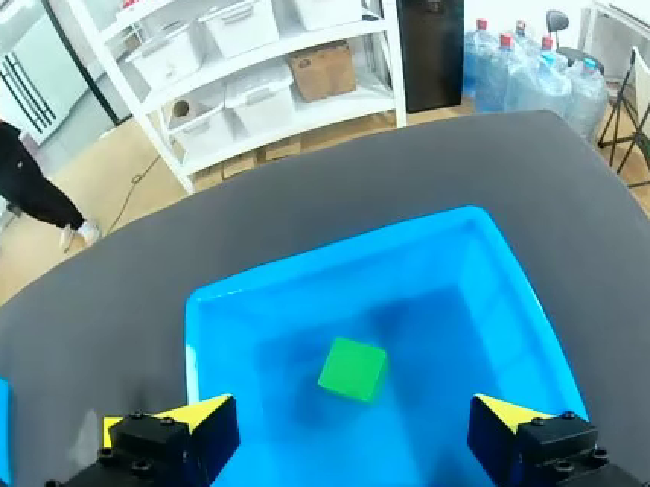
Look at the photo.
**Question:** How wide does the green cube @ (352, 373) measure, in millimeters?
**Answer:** 31 mm.

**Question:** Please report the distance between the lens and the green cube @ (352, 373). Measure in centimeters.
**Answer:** 17 cm.

